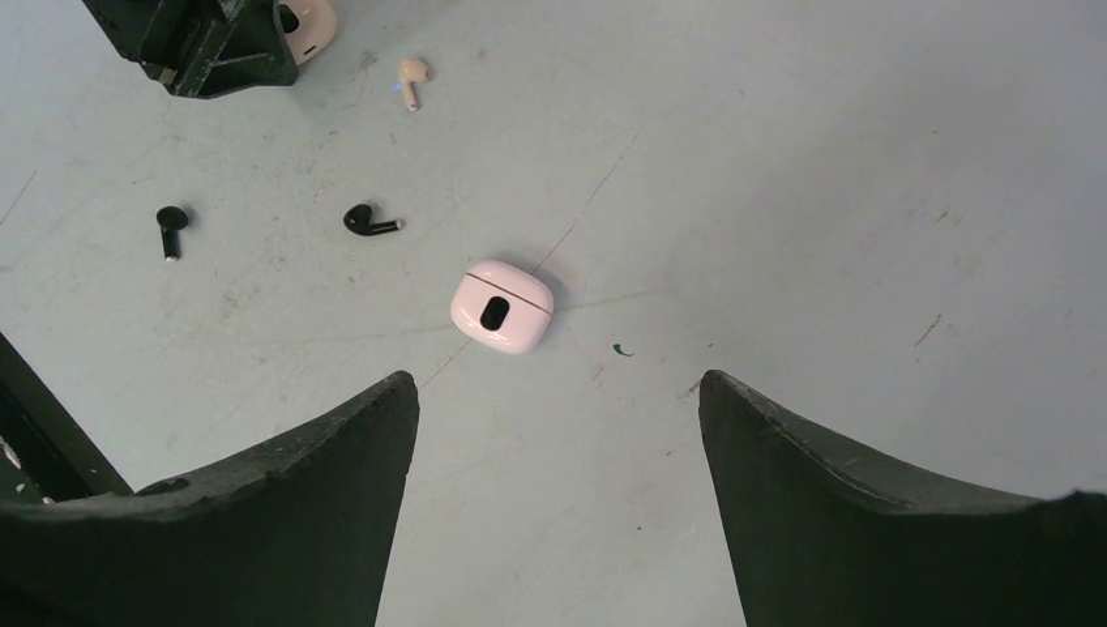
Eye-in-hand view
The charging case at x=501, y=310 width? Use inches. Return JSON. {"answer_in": 2.0}
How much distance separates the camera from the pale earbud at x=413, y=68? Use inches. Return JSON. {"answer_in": 13.3}
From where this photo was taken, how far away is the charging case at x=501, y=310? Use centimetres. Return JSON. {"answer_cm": 30.1}
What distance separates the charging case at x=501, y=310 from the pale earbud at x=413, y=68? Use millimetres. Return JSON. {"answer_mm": 162}
